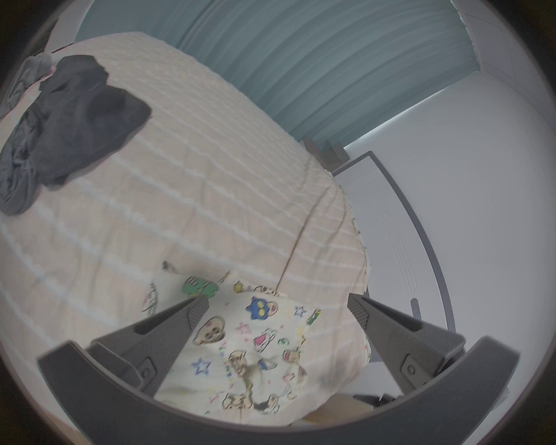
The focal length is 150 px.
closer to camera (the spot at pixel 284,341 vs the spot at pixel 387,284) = spot at pixel 284,341
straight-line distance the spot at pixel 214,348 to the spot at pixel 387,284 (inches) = 35
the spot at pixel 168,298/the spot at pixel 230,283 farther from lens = spot at pixel 230,283
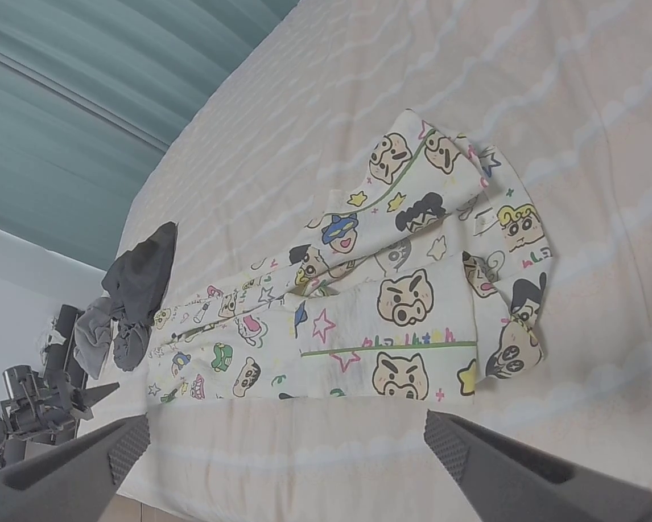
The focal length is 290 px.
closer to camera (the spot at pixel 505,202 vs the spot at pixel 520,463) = spot at pixel 520,463
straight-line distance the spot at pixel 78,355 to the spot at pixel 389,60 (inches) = 48
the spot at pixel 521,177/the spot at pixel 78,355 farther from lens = spot at pixel 78,355
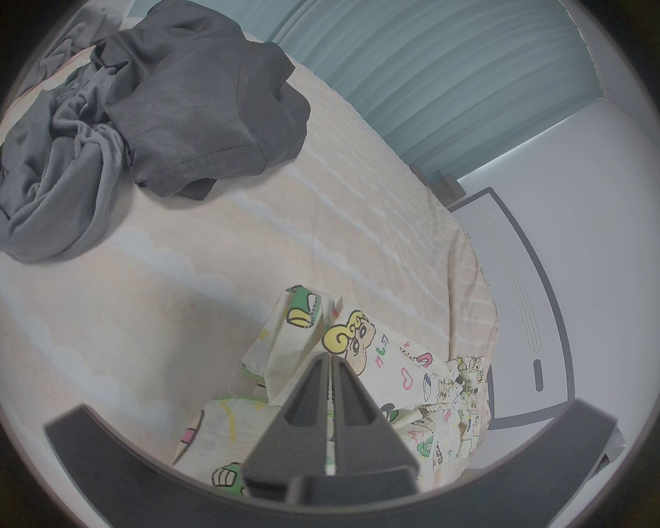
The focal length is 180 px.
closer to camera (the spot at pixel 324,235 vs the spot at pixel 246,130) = spot at pixel 246,130
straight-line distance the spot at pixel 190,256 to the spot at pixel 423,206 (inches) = 33
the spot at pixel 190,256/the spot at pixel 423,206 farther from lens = spot at pixel 423,206
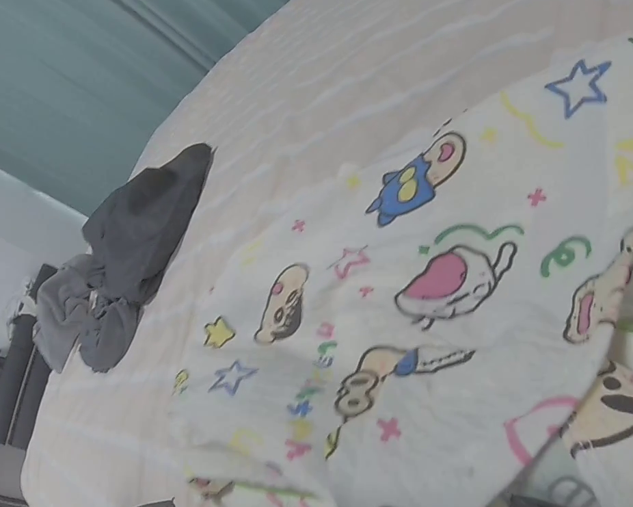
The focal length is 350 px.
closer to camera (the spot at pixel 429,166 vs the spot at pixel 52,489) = spot at pixel 429,166
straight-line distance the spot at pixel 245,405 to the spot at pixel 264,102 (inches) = 20
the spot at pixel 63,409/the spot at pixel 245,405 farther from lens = spot at pixel 63,409
